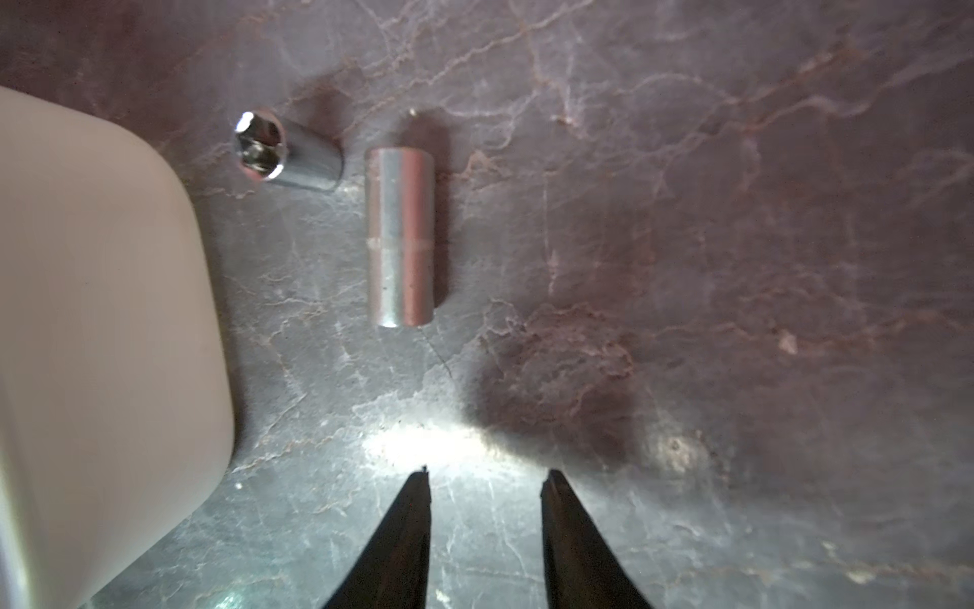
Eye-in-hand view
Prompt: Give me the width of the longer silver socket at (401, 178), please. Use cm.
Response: About 1.8 cm, judging by the image.

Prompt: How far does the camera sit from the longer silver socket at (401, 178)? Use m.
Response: Somewhere near 0.092 m.

